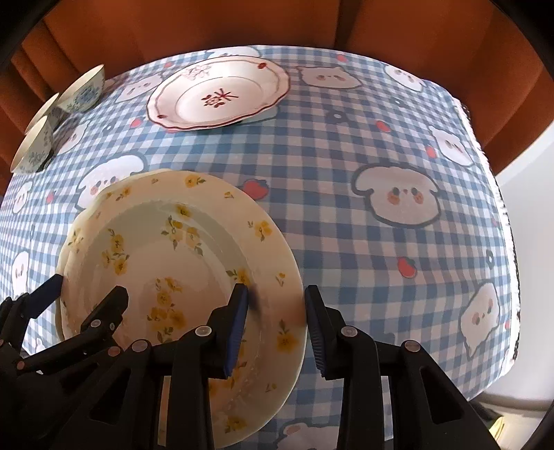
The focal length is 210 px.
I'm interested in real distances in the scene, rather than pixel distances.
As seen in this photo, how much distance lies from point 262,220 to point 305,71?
304 millimetres

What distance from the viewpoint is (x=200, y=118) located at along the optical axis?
0.213m

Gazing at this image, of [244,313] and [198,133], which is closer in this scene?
[244,313]

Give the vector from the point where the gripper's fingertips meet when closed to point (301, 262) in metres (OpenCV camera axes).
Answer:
(0.020, -0.017, 0.040)

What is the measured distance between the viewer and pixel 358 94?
0.253m

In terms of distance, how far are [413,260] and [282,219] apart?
13.2cm

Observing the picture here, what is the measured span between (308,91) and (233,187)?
8.71 inches

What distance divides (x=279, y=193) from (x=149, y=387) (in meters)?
0.173

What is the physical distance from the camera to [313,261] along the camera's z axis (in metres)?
0.169

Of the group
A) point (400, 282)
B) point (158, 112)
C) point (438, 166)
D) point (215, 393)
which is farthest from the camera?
point (438, 166)

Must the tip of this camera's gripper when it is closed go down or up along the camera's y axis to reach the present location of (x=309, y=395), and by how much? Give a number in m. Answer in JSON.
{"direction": "down", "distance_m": 0.091}

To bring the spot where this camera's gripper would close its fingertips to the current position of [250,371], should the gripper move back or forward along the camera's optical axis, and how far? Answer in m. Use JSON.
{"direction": "back", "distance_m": 0.030}

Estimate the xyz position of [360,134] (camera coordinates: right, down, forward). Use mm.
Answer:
(103, -124, 221)

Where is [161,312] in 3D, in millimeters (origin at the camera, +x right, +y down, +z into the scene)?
(-76, 50, 122)

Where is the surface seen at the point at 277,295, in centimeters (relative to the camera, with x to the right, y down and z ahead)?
(0.1, 3.0, 10.8)

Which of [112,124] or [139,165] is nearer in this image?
[139,165]

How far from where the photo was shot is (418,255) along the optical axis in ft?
0.575

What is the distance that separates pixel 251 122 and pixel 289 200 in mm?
114

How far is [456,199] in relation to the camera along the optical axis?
201 millimetres

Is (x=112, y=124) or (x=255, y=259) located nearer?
(x=255, y=259)

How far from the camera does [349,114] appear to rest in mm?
234

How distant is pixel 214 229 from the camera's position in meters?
0.123

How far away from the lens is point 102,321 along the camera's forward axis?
8.6 cm

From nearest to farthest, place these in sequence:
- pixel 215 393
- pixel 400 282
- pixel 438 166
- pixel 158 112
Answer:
1. pixel 215 393
2. pixel 400 282
3. pixel 158 112
4. pixel 438 166

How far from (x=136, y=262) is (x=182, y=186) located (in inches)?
2.48

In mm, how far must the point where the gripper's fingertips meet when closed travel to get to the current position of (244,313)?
34

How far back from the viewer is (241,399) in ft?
0.295
